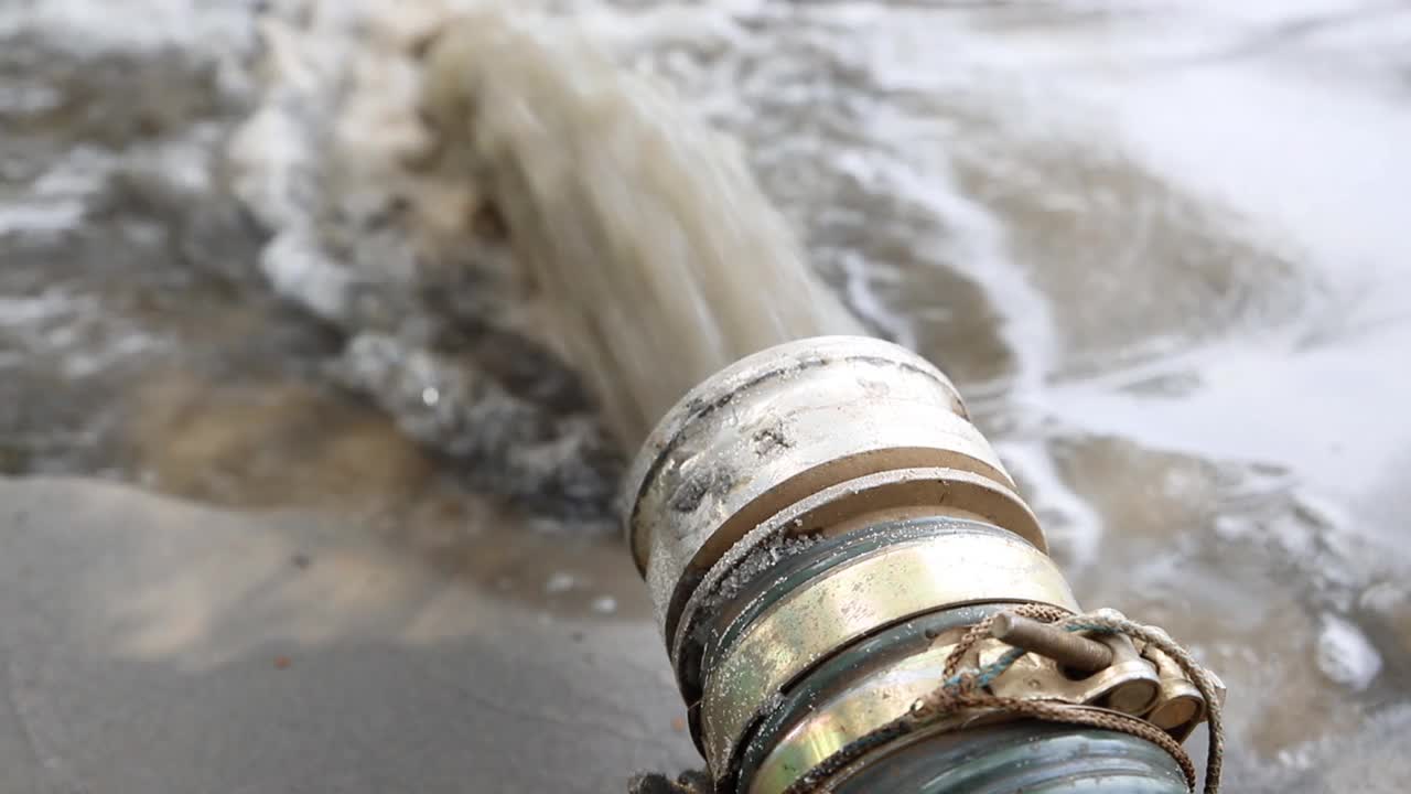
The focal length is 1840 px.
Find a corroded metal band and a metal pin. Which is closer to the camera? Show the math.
Corroded metal band: at (786, 447), depth ≈ 62.5 cm
Metal pin: at (1052, 643), depth ≈ 53.4 cm
Comparison: 53.4 < 62.5
Closer to the camera: metal pin
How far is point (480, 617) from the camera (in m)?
0.819
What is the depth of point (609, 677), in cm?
79.0
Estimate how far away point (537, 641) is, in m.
0.807
